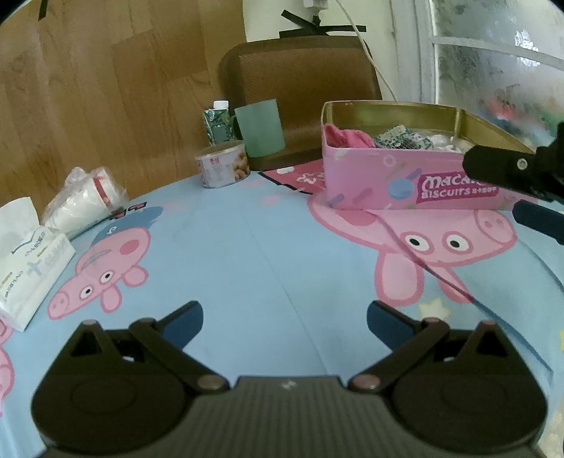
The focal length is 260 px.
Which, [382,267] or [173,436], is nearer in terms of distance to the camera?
[173,436]

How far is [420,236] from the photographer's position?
22.1cm

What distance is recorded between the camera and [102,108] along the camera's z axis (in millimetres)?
350

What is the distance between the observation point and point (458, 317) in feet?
0.494

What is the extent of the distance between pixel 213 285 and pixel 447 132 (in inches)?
20.91

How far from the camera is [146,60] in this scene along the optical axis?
0.337m

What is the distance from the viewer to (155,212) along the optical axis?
345 mm

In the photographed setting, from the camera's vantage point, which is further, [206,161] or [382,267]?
[206,161]

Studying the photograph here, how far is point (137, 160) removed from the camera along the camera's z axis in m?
0.434

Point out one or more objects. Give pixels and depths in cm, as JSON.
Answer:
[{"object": "pink macaron biscuit tin", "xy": [374, 176], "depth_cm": 24.3}, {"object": "green cup", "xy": [261, 127], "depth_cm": 42.9}, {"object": "brown chair", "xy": [300, 81], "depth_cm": 46.1}, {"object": "snack can", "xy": [222, 164], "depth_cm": 36.0}, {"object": "green carton", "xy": [217, 122], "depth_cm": 40.6}, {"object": "pink cloth", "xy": [347, 137], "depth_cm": 32.2}]

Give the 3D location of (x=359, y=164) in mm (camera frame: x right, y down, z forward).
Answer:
(68, -72, 238)

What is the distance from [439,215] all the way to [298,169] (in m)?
0.212

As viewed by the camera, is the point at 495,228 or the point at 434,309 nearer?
the point at 434,309

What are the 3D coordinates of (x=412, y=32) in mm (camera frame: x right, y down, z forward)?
(321, -537, 458)

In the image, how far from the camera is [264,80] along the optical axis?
1.438ft

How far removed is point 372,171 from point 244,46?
0.383 m

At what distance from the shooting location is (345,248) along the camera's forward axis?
216mm

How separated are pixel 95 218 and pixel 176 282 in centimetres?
26.4
